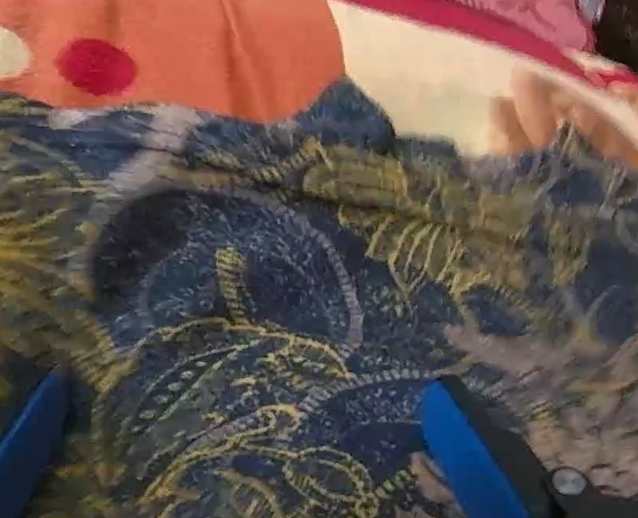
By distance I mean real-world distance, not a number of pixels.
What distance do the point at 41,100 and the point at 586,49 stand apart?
3.178 ft

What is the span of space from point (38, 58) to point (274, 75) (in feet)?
0.31

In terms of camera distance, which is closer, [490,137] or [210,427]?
[210,427]

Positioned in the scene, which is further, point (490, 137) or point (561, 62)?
point (561, 62)

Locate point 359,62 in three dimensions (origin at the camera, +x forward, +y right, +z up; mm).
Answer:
(209, 20, 89)

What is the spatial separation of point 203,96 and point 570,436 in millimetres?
184

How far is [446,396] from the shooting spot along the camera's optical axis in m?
0.11

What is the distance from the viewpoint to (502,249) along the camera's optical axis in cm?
18.8

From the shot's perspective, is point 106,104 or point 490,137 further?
point 490,137

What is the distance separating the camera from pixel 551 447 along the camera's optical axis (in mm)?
144

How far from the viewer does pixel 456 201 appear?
7.43 inches

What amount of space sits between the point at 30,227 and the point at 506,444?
12.5 centimetres

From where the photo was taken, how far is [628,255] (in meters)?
0.22

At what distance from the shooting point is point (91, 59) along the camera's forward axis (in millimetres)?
159

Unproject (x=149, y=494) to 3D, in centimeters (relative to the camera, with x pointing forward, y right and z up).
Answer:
(9.4, -3.5, -5.3)

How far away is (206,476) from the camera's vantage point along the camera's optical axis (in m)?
0.10

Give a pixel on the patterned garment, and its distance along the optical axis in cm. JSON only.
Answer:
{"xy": [262, 305], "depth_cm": 13.3}

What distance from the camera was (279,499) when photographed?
104 millimetres
